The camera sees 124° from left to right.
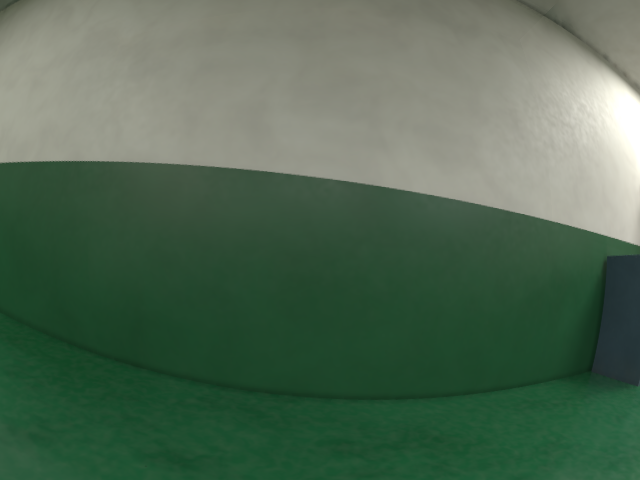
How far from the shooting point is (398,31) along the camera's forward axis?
1401mm

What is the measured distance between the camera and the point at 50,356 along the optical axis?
0.919 meters

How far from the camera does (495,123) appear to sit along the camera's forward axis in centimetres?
140.6

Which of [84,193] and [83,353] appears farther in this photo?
[84,193]

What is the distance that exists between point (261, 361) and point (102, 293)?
863 millimetres

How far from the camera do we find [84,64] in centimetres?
123.9

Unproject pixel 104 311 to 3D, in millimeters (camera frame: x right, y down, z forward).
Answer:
(-1070, 355, 1169)

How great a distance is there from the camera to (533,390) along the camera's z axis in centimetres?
123.4

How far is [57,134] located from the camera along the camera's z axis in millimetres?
1200

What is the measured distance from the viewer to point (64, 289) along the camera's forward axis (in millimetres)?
1152

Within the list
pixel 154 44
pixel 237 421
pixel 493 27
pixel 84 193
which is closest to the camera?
pixel 237 421

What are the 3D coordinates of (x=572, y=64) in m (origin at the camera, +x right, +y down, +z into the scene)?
(2.168, -1.507, 1.553)

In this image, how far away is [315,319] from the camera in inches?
49.29

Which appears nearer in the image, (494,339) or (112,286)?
(112,286)

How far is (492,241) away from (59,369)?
7.105 ft

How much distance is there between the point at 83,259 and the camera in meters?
1.175

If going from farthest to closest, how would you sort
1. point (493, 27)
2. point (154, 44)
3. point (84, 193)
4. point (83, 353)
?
1. point (493, 27)
2. point (154, 44)
3. point (84, 193)
4. point (83, 353)

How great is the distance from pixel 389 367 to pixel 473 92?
5.121ft

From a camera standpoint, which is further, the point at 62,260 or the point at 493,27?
the point at 493,27

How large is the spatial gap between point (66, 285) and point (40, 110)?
1.208 metres

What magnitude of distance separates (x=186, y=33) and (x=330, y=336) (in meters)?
1.817

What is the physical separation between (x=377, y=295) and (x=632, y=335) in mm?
1827

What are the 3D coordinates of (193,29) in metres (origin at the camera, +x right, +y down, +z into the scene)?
(-0.735, -1.224, 1.306)
